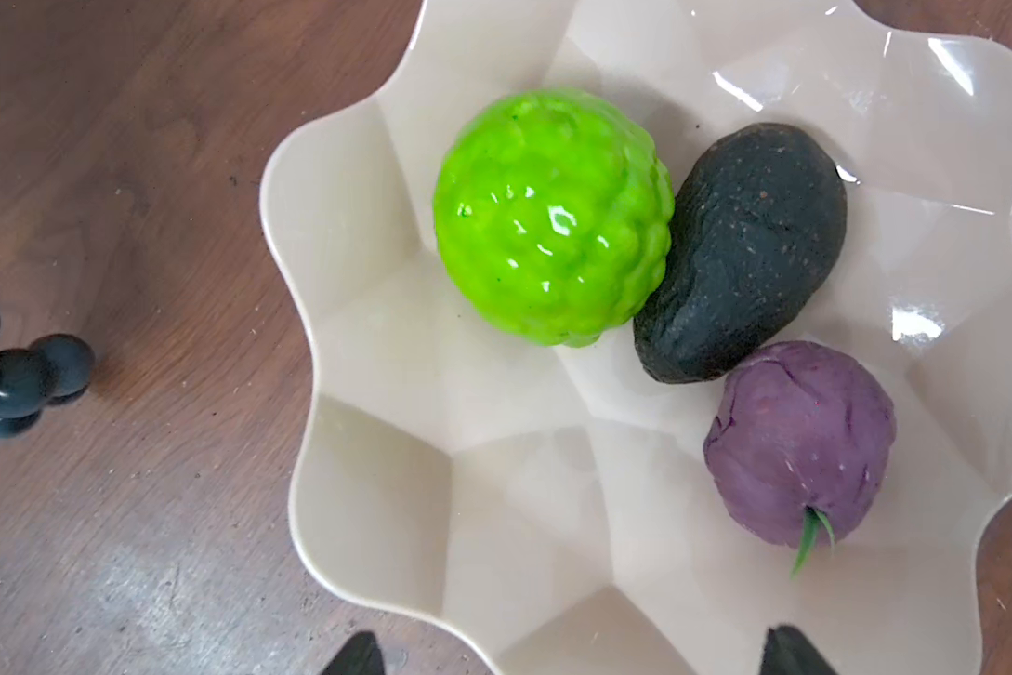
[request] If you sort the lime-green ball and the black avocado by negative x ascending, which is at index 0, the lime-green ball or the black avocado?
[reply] The black avocado
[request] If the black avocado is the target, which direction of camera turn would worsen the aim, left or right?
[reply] Left
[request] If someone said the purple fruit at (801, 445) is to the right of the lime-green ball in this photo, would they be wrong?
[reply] No
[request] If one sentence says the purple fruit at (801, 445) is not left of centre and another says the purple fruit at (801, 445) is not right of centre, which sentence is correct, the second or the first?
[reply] The first
